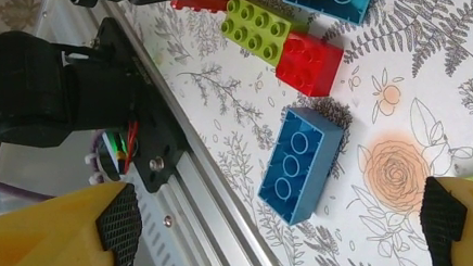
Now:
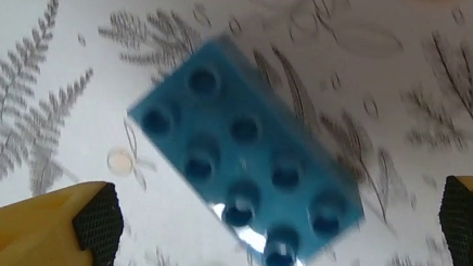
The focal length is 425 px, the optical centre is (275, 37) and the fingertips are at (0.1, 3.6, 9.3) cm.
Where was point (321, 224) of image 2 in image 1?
out of view
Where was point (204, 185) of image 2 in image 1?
out of view
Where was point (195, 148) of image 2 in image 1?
out of view
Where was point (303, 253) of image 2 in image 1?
out of view
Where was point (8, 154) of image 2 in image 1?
[432, 42]
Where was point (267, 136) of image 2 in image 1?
out of view
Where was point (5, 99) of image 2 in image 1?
[435, 7]
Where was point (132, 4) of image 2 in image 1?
out of view
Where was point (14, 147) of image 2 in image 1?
[437, 38]
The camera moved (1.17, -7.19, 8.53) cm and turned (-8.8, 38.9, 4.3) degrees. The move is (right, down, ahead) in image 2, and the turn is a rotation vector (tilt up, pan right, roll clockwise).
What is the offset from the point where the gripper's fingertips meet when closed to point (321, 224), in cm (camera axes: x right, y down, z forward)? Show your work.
Same point in image 1: out of view, so can't triangulate
Estimated depth ~ 10.9 cm
Right of the camera = (x - centre x) * depth / focal length = (321 - 275) * 10.9 / 425 = 1.2 cm
Down from the camera = (y - centre y) * depth / focal length = (224 - 37) * 10.9 / 425 = 4.8 cm
Offset = (right, down, depth) - fingertips = (1.2, 4.8, 10.9) - (0.1, 3.6, 9.3) = (1.1, 1.2, 1.6) cm
Would closing now pinch that exact spot? no
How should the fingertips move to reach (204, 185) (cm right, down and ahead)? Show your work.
Same point in image 1: out of view, so can't triangulate
Estimated depth ~ 10.9 cm
Right of the camera = (x - centre x) * depth / focal length = (204 - 275) * 10.9 / 425 = -1.8 cm
Down from the camera = (y - centre y) * depth / focal length = (185 - 37) * 10.9 / 425 = 3.8 cm
Offset = (right, down, depth) - fingertips = (-1.8, 3.8, 10.9) - (0.1, 3.6, 9.3) = (-1.9, 0.2, 1.6) cm
Would closing now pinch that exact spot? maybe
